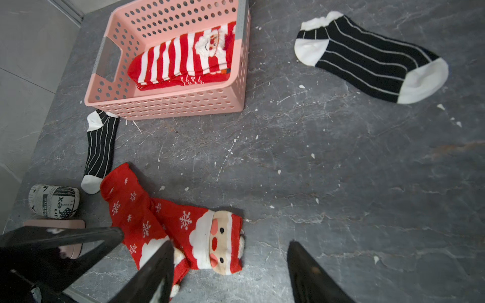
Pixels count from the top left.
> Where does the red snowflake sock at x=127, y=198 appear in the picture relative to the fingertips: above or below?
Above.
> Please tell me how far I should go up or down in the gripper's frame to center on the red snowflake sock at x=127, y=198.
Down: 119 mm.
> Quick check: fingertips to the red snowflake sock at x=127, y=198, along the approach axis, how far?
~175 mm.
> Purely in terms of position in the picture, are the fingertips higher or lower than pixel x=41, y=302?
Higher.
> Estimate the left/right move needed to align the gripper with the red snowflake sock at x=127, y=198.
Left: 194 mm.
